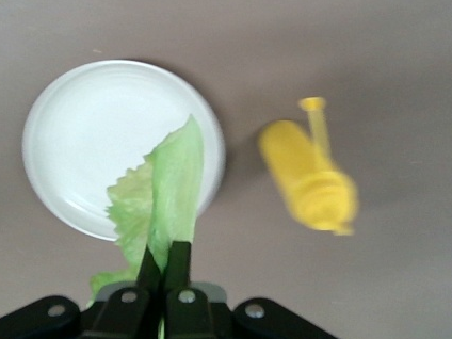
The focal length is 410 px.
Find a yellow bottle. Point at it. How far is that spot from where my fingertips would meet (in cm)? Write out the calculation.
Where the fingertips would meet: pixel (170, 267), depth ≈ 16.4 cm
Yellow bottle: pixel (319, 194), depth ≈ 30.5 cm
Forward = object depth − fingertip depth = 30.5 − 16.4 = 14.1 cm
Right of the fingertips ≈ 10.1 cm
Down from the fingertips ≈ -0.2 cm
Total distance = √(forward² + right² + down²) = √(14.1² + 10.1² + (-0.2)²) = 17.3 cm
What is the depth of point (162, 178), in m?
0.16
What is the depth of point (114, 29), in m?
0.41
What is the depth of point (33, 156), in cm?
43.2
